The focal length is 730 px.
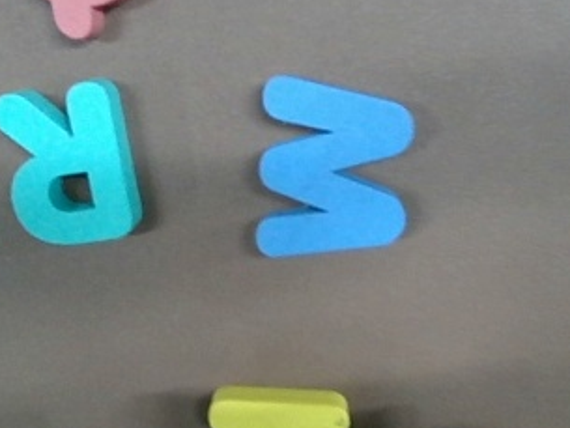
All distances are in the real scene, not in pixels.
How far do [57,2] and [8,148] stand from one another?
1.39 inches

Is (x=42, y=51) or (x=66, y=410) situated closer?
(x=42, y=51)

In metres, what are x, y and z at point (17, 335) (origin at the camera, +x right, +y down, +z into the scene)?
(-0.062, 0.028, 0.171)

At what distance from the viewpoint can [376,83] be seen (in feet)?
0.502

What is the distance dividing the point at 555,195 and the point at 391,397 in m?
0.060

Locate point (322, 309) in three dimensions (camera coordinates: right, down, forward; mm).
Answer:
(9, 22, 166)

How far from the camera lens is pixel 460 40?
0.150m

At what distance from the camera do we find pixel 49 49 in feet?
0.507

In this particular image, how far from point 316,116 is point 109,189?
0.046 m

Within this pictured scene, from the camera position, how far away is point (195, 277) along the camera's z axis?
0.165m

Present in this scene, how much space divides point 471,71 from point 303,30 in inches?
1.44

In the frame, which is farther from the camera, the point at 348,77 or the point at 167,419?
the point at 167,419

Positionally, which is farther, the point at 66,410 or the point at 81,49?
the point at 66,410

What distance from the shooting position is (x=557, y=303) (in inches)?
6.42

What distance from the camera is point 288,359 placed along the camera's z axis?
169mm

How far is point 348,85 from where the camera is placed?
153mm

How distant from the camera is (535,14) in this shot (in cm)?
14.8

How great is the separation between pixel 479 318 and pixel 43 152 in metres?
0.103

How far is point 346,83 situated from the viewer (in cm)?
15.3

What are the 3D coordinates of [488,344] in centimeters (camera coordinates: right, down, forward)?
(4.7, 3.0, 16.6)

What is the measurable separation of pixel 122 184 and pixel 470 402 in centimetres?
9.4
